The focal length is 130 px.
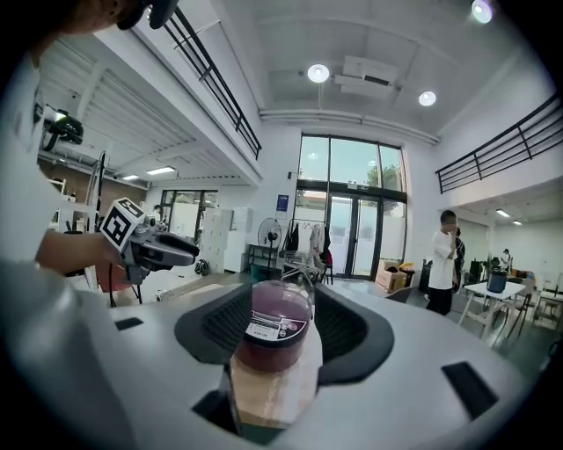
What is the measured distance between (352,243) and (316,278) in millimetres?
1462

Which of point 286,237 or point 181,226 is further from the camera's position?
point 181,226

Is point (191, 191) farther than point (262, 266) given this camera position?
Yes

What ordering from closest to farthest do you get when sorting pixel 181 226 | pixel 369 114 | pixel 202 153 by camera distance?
pixel 202 153, pixel 369 114, pixel 181 226

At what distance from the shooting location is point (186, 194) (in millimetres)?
4506

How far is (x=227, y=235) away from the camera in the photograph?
3.36 m

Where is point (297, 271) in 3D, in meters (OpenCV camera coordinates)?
(0.344, 1.080, 2.773)

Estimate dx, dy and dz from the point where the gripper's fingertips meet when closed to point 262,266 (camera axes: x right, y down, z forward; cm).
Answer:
(-48.7, 110.8, 317.7)

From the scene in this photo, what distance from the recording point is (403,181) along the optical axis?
10.860ft

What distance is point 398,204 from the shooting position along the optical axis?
3.33m

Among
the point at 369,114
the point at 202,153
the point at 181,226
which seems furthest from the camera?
the point at 181,226

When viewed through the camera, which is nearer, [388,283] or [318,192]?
[388,283]

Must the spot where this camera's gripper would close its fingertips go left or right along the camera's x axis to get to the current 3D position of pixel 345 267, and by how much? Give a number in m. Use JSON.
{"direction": "right", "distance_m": 1.800}

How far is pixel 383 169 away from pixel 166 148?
233.67 inches

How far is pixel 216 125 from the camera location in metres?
1.68

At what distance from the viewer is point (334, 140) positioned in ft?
12.56

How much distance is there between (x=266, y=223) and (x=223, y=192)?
5.773ft

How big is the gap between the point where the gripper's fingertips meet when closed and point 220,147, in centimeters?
241.3

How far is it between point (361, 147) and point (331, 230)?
2.98m

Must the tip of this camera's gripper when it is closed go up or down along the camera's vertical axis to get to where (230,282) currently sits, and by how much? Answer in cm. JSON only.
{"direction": "down", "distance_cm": 129.0}

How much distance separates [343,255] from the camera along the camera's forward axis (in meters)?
3.50

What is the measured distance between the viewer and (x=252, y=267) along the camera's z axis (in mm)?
3148

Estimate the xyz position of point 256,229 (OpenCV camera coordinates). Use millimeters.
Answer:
(-705, 234, 3638)

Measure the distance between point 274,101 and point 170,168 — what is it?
4106 millimetres

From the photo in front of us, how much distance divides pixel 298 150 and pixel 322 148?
0.81m

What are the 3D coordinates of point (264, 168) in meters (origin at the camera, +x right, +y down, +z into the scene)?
(-0.523, -1.585, 3.796)

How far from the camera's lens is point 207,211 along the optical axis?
3516 mm
